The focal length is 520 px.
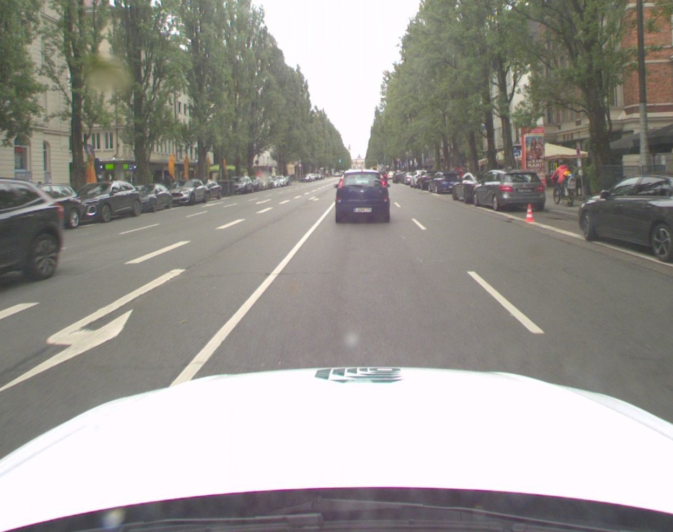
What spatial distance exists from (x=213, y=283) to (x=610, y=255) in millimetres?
6655

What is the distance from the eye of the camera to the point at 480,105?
33.1 meters

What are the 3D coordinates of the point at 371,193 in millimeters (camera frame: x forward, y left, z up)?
(14976, -1007, 2078)

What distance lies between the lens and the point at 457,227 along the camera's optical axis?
46.1ft

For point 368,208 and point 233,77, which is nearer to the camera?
point 368,208

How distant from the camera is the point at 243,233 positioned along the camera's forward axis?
13900 millimetres

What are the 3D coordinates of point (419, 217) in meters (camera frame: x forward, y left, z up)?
(17.18, -2.71, 1.58)

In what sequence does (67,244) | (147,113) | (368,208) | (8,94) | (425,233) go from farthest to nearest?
(147,113)
(8,94)
(368,208)
(425,233)
(67,244)

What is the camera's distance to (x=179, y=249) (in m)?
11.4

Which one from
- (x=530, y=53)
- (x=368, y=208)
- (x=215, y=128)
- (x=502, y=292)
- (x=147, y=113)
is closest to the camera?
(x=502, y=292)

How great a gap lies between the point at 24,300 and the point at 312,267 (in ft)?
13.2

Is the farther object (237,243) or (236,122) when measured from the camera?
(236,122)

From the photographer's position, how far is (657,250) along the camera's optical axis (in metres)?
8.52

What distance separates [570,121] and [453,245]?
36649 millimetres

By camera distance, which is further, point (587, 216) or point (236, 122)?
point (236, 122)

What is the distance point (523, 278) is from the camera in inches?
290

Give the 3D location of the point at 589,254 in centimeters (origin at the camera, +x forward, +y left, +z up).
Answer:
(916, -442, 21)

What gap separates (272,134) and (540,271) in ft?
231

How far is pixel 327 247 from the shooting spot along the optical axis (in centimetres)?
1076

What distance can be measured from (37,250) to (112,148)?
52.3 m

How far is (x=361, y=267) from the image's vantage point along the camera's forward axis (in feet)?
28.0

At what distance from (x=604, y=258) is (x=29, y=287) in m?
9.03

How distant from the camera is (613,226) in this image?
987 cm
